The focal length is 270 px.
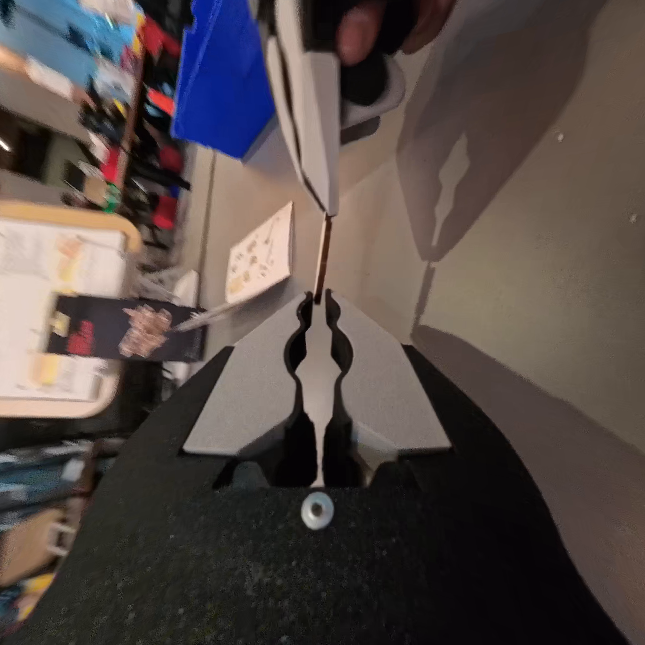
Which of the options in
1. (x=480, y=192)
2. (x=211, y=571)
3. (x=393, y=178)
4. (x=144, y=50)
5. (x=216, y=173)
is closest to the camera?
(x=211, y=571)

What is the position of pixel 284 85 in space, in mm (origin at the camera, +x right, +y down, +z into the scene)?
(-20, -126, 143)

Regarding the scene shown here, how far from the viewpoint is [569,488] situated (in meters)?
0.110

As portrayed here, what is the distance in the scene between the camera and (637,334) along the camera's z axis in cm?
10.2

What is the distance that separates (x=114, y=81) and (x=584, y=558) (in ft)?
11.074

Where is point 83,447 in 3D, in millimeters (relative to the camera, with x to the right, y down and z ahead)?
(-1530, 804, 1735)

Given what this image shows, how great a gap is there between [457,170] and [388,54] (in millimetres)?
71

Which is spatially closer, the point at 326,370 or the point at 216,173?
the point at 326,370

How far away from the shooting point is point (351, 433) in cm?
7.0

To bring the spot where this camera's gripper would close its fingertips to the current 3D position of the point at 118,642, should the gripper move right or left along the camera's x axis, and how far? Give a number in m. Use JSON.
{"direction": "left", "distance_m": 0.027}

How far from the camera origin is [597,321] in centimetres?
11.1

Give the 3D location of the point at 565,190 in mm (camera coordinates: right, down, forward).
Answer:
(112, -60, 124)

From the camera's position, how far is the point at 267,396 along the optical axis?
3.03 inches

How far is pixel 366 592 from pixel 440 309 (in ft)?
0.475

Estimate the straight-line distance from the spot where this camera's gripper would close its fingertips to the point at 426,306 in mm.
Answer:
67

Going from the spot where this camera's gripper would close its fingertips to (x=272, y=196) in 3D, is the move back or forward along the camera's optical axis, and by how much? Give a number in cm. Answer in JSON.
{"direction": "forward", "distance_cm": 19.9}

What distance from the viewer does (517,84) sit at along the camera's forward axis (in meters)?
0.145

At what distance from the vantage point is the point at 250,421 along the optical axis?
70mm

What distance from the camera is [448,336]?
0.511ft

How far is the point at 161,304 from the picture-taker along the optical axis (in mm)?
439

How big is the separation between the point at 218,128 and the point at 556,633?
520 millimetres

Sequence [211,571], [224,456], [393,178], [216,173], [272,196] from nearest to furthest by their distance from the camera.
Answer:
[211,571] < [224,456] < [393,178] < [272,196] < [216,173]

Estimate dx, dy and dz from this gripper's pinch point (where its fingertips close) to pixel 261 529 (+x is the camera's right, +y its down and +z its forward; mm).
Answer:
(-11, 50, -105)

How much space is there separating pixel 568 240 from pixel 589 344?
1.84 inches

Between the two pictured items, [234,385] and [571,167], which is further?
[571,167]

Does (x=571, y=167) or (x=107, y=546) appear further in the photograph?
(x=571, y=167)

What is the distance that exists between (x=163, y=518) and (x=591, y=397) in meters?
0.150
